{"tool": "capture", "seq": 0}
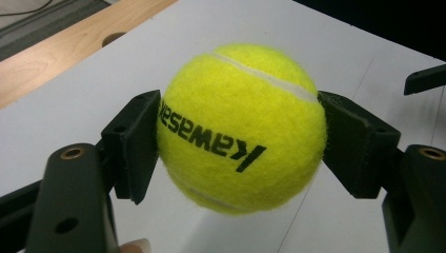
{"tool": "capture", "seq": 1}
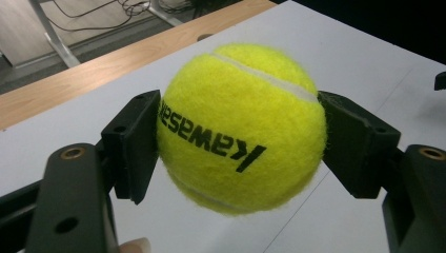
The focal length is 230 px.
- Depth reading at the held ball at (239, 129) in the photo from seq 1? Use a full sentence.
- The held ball at (239, 129) in the photo from seq 1 has a depth from the camera of 79 millimeters.
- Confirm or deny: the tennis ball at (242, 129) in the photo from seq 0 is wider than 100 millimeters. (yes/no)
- No
